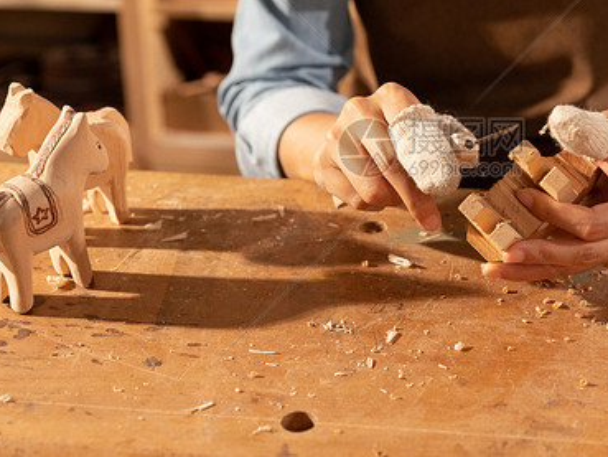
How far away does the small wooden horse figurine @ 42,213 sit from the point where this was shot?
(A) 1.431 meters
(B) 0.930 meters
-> B
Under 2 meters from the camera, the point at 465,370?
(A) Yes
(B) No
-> A
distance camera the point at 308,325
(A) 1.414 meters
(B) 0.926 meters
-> B
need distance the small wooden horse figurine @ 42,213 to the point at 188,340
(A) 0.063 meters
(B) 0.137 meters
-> B
